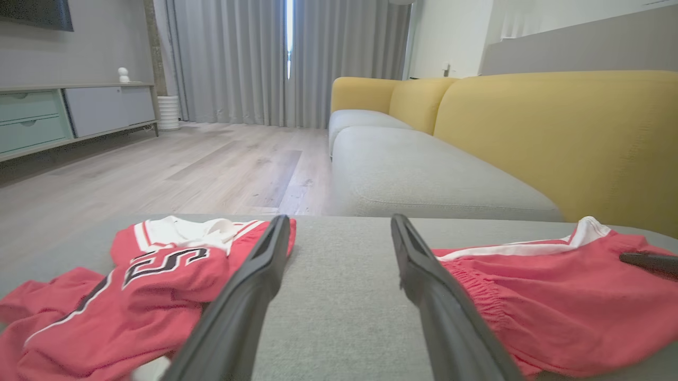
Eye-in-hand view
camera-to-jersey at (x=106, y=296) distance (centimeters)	19.2
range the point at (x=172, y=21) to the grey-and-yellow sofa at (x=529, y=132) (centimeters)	401.3
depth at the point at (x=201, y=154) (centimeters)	208.0
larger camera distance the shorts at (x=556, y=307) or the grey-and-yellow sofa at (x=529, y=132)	grey-and-yellow sofa
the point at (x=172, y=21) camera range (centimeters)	307.1
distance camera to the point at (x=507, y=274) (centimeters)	24.2
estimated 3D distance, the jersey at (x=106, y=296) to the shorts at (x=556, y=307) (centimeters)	35.6
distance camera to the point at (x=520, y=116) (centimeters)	87.8
